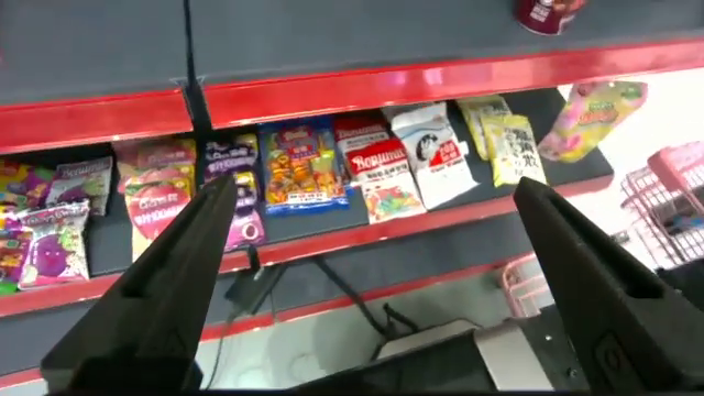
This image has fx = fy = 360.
How far off is the pink cart at pixel (x=671, y=188) from whoever took this picture (cm)? Tell me briefly.
60.4 cm or so.
Tell me how far into the scene the surface at (x=246, y=301) sits, measured from the camera. In cm, please. Tell me briefly.
The depth is 94.6 cm.
Depth estimate for the surface at (x=297, y=252), please. In cm, please. Tell me briefly.
Close to 68.9 cm.
How far back from the surface at (x=567, y=41) is the surface at (x=486, y=107) along the optical axis (cm)? Tell me briefly.
I'd say 47.1 cm.
Estimate the camera's range to the surface at (x=108, y=210). In cm, please. Tell me briefly.
Depth: 67.1 cm.
What's the depth of the surface at (x=575, y=31) in this frame (cm)? Tell me briefly.
About 39.5 cm from the camera.
What's the camera depth reading for the surface at (x=70, y=259) (cm)? Tell me briefly.
Around 60.3 cm.
